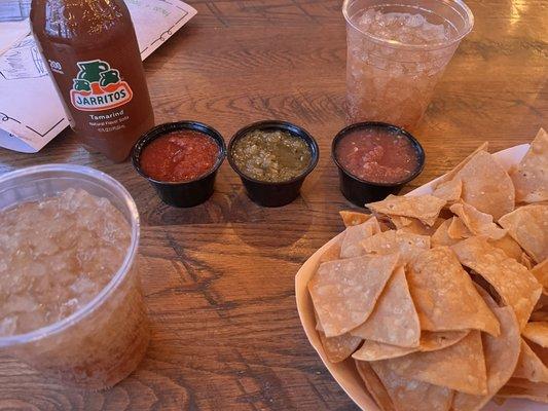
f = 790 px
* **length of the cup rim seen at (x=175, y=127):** 0.067 m
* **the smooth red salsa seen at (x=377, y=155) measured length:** 0.059 m
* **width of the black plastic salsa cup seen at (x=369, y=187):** 0.063 m
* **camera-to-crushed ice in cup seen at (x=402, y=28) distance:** 0.601 m
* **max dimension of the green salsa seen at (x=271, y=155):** 0.056 m
